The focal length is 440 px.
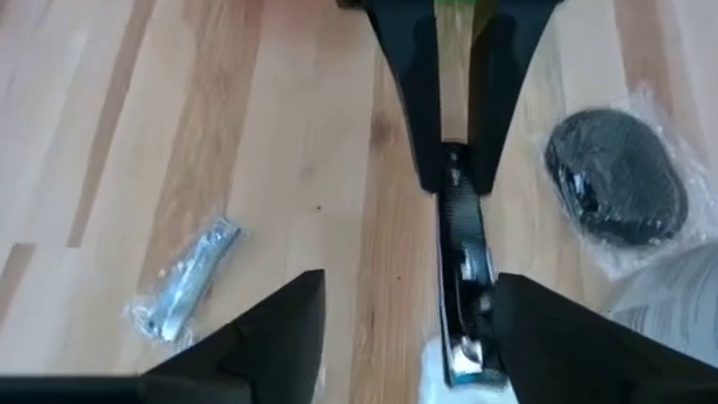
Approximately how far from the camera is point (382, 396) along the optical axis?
0.782ft

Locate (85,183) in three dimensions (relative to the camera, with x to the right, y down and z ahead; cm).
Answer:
(-18.2, -1.2, 29.7)

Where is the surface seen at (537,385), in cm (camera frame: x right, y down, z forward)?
(3.4, 3.5, 8.2)

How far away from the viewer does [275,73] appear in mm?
321

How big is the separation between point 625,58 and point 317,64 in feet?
0.720

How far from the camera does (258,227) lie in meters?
0.279

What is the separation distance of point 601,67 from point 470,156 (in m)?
0.235

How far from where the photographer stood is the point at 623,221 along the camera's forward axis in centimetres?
25.5

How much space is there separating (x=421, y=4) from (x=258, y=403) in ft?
0.345

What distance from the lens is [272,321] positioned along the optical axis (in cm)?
7.5

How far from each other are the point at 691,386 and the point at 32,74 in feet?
1.359

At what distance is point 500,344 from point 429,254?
0.167m

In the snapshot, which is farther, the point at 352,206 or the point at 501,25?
the point at 352,206

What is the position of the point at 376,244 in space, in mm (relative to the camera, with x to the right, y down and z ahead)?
(11, 26, 270)

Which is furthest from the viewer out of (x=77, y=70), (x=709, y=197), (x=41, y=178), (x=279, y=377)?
(x=77, y=70)

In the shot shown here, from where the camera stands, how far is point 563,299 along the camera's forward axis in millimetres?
86

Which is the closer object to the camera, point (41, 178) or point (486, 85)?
point (486, 85)

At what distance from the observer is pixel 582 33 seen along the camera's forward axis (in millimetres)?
319

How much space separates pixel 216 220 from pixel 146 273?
5.2 cm

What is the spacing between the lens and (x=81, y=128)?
312 mm

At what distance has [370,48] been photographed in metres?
0.325

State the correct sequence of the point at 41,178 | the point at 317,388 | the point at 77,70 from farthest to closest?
the point at 77,70 > the point at 41,178 > the point at 317,388

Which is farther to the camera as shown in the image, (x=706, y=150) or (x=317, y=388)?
(x=706, y=150)
